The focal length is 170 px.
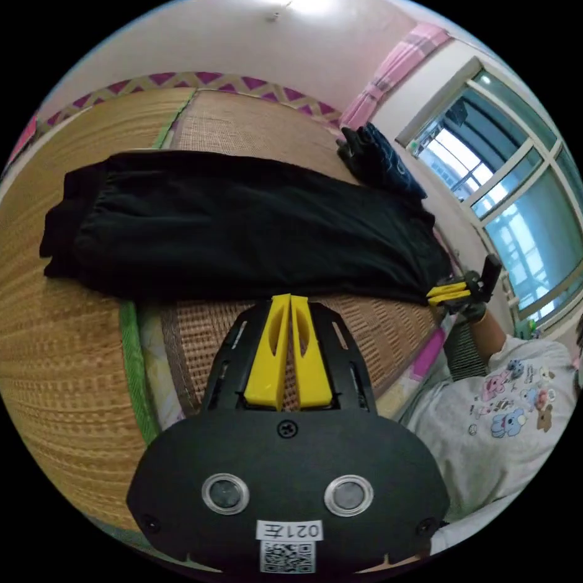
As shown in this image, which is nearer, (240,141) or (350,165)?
(240,141)

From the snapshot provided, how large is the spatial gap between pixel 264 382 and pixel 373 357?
196 mm

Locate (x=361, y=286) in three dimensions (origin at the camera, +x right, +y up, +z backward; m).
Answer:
(0.104, 0.007, -0.248)

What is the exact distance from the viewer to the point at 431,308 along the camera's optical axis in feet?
1.192

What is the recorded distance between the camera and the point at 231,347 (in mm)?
80

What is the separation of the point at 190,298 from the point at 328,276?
0.159 m

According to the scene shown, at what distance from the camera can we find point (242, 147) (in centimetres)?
31.3

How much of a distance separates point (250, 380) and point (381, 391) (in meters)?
0.215

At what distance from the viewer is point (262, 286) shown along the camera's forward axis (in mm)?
183

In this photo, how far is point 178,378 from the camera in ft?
0.372

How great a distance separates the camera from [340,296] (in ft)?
0.759

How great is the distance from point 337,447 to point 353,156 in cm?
69.4

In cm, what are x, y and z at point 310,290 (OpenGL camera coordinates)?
(2.2, 0.1, -20.5)

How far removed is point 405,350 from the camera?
0.820 feet

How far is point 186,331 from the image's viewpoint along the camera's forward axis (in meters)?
0.134

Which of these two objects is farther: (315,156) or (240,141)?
(315,156)

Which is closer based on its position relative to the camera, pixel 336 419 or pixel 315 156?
pixel 336 419

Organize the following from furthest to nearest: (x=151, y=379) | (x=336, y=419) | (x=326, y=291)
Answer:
(x=326, y=291) → (x=151, y=379) → (x=336, y=419)

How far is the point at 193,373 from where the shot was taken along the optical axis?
0.397 ft

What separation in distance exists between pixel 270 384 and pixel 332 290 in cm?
17.2

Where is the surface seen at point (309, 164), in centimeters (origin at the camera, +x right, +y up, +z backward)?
(4.7, 34.5, -40.3)

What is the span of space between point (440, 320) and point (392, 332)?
0.273 metres

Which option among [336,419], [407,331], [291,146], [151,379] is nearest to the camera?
[336,419]
